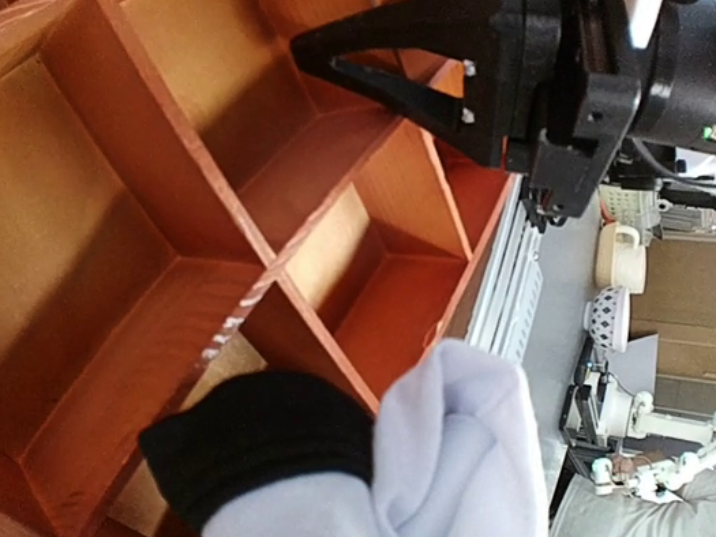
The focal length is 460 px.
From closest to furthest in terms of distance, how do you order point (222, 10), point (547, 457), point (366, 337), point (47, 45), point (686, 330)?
point (47, 45)
point (222, 10)
point (366, 337)
point (547, 457)
point (686, 330)

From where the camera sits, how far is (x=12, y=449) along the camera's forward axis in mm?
98

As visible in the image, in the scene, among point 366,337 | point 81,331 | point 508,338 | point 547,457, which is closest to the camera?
point 81,331

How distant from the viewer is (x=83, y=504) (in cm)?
7.9

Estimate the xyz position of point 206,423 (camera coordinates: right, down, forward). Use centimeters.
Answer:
(-2.9, 2.9, 8.1)

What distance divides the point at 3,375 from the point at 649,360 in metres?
2.87

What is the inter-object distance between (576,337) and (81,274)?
695 mm

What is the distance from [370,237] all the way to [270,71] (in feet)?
0.30

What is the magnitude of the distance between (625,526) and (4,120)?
1.20 metres

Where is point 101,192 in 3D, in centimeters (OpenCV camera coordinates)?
(-7.5, -2.2, 11.9)

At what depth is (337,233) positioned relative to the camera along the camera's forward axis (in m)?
0.20

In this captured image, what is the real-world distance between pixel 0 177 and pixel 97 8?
5.3cm

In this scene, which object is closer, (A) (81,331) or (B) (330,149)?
(A) (81,331)

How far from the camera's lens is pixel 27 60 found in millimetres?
94

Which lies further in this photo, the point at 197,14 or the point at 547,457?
the point at 547,457

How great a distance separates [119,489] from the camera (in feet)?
0.27

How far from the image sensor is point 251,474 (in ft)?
0.24

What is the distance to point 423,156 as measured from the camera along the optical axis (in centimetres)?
17.5

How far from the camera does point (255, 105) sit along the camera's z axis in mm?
161

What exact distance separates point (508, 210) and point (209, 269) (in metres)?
0.31

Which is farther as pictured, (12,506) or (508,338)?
(508,338)

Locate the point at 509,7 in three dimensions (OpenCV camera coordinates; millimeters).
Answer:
(36, -64, 95)

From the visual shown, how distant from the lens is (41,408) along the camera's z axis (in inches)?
4.17
